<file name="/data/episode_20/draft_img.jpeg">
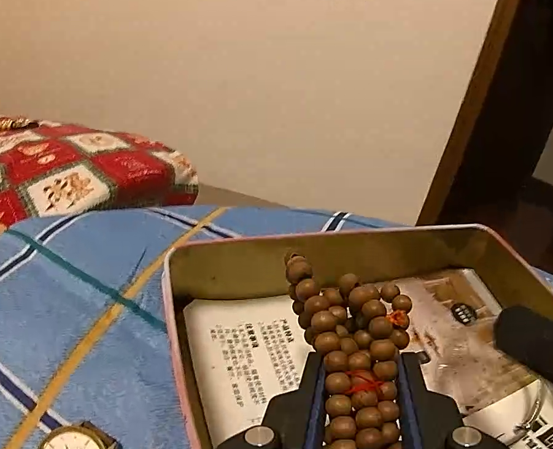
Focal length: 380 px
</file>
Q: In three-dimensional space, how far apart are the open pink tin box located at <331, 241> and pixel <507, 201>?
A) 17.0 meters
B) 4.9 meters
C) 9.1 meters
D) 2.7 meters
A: D)
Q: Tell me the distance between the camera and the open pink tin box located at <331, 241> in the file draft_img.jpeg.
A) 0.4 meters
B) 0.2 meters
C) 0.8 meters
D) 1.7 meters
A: B)
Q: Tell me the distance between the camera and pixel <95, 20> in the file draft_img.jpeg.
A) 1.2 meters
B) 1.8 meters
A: A)
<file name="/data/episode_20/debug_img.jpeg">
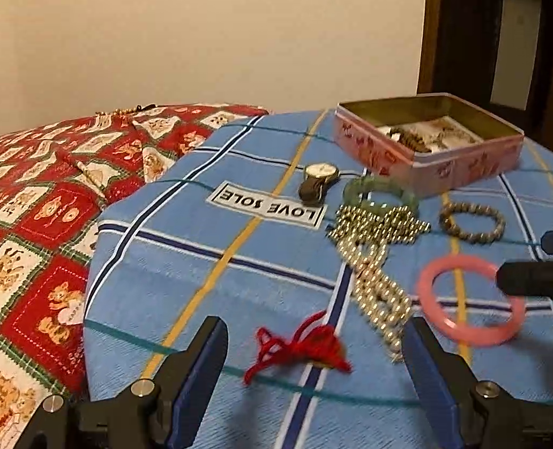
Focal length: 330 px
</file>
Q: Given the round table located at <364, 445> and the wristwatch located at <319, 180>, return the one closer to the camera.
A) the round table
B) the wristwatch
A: A)
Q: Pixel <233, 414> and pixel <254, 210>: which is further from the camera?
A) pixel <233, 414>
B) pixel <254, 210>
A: B)
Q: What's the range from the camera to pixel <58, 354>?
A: 0.2 meters
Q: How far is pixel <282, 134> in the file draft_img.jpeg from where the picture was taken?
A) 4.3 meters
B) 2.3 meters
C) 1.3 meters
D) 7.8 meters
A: C)
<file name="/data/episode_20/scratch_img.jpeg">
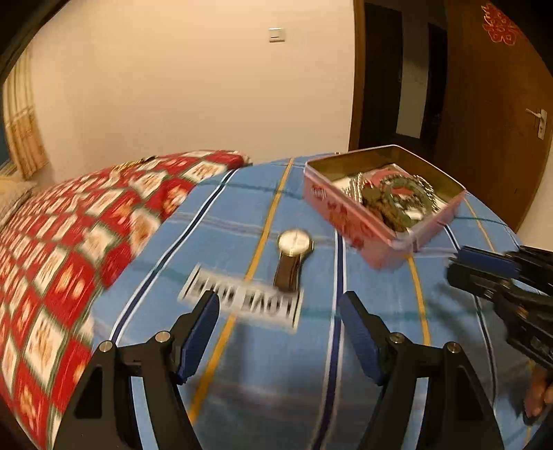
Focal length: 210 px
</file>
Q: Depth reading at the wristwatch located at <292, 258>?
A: 0.2 meters
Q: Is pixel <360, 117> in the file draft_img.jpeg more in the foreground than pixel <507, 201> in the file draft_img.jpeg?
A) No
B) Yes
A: B)
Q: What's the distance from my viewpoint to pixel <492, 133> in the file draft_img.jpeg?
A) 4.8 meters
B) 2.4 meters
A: B)
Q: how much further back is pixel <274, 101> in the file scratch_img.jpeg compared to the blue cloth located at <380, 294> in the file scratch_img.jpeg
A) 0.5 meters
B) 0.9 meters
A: B)
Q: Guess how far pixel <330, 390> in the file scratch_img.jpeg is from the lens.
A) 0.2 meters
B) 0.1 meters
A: B)
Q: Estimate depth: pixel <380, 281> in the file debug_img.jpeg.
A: 0.2 meters
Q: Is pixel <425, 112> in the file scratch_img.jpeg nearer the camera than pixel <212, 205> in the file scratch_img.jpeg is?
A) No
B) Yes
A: A)
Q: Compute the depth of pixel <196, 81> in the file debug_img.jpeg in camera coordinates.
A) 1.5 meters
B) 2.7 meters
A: A)
